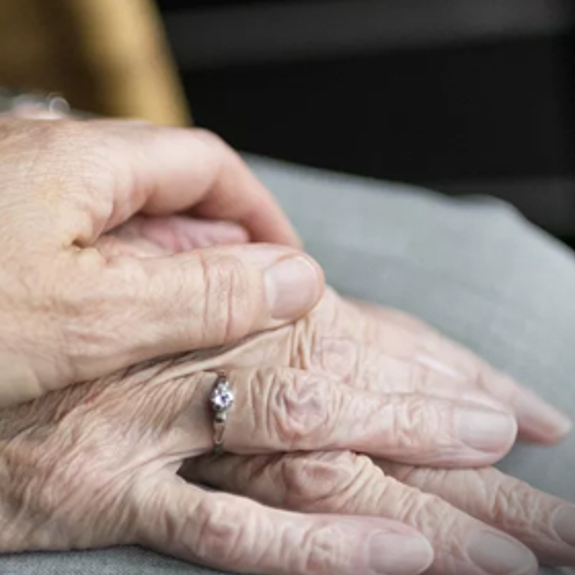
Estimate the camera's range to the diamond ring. 382 mm or so.
